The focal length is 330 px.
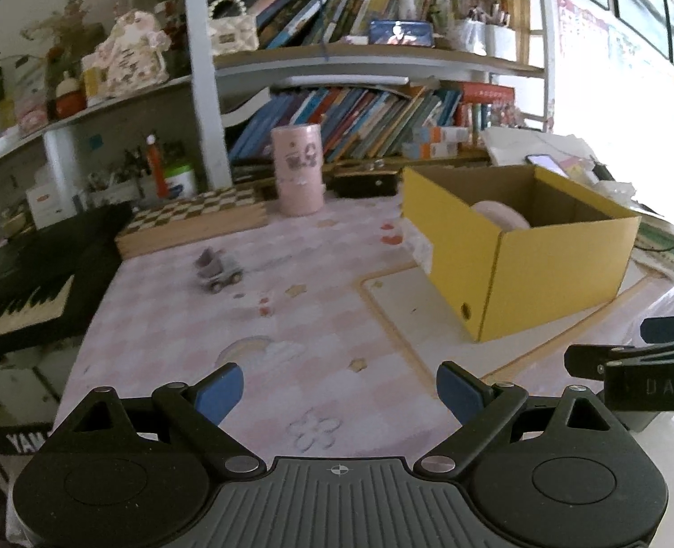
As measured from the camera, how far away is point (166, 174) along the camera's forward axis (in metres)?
0.66

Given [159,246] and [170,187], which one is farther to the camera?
[170,187]

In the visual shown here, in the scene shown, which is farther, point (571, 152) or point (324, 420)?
point (571, 152)

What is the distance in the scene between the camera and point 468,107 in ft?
2.66

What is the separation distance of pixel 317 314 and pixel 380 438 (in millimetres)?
160

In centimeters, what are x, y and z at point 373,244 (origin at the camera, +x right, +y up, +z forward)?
(5.3, 4.3, 48.6)

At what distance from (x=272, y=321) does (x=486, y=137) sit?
689mm

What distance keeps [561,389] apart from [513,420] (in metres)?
0.23

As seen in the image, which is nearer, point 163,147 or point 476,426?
point 476,426

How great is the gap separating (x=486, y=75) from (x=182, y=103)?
3.252ft

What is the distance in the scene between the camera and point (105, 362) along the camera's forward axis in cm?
30.4

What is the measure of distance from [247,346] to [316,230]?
266 mm

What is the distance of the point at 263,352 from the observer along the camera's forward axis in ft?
1.02

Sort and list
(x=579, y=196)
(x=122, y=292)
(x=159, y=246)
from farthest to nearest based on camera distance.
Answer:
(x=159, y=246), (x=122, y=292), (x=579, y=196)

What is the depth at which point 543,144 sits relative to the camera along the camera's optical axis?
670 mm

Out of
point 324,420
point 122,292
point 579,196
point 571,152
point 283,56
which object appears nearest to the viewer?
point 324,420

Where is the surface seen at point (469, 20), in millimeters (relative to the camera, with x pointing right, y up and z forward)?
(315, 618, 593)

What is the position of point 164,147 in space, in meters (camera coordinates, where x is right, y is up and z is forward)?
(-0.453, 0.334, 0.754)

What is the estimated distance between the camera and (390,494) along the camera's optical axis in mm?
50

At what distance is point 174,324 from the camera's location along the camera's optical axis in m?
0.36

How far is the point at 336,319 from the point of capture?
1.136ft

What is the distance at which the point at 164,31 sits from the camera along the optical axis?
0.49 metres

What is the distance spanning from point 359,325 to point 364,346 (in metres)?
0.03
